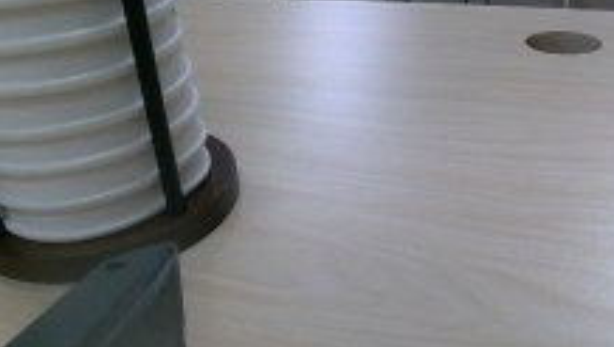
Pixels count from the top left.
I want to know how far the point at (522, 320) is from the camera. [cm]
18.1 cm.
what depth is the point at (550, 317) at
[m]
0.181 m.
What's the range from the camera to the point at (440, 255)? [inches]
8.5 in.
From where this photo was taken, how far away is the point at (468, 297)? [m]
0.193 m.
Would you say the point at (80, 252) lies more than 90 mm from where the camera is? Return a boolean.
True
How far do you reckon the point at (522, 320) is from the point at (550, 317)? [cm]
0.9 cm.
